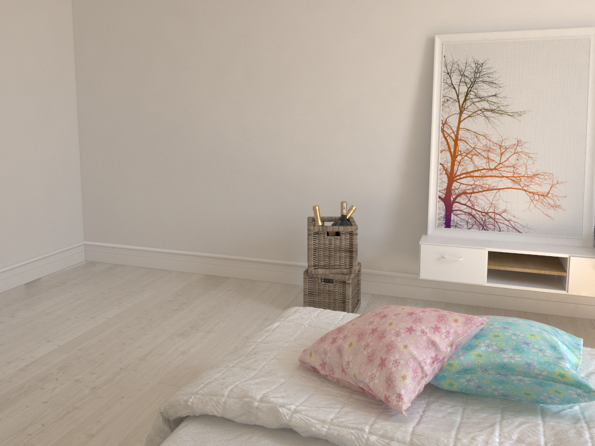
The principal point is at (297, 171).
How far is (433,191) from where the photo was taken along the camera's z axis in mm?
2983

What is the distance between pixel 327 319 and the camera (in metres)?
1.64

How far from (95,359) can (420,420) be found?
6.08 feet

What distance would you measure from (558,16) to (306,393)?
2521mm

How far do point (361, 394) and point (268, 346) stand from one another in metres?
0.32

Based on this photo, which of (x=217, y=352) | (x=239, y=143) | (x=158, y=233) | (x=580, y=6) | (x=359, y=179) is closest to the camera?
(x=217, y=352)

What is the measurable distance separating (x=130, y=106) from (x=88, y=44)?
1.91 feet

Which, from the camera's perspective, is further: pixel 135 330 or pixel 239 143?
pixel 239 143

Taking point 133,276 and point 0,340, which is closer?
point 0,340

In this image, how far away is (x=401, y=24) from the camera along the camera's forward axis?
3060 millimetres

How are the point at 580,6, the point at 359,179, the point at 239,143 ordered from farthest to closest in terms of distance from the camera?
the point at 239,143, the point at 359,179, the point at 580,6

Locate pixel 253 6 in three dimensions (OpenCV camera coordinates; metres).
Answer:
(-0.29, -1.08, 3.36)

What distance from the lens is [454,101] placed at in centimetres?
295

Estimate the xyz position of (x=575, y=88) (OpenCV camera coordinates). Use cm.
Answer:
(149, -44, 274)

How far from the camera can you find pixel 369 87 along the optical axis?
3165 mm

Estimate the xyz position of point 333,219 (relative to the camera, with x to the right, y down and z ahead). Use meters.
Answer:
(0.22, 0.29, 3.07)

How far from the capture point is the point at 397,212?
10.5 ft

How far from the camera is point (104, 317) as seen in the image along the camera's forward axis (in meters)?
2.92

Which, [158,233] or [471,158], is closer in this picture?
[471,158]

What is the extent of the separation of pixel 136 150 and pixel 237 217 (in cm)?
93

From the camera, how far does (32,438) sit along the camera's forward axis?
6.06 feet

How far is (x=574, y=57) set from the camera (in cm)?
274

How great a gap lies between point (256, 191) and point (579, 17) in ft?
7.12
